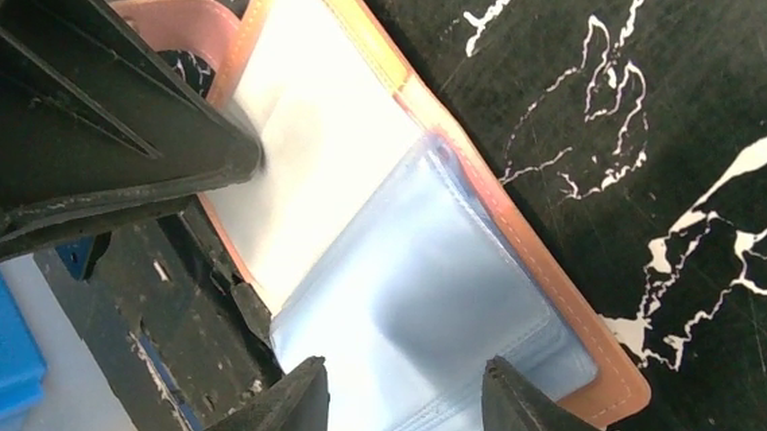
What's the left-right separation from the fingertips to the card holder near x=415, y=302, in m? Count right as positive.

0.004

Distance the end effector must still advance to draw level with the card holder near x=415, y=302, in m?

0.022

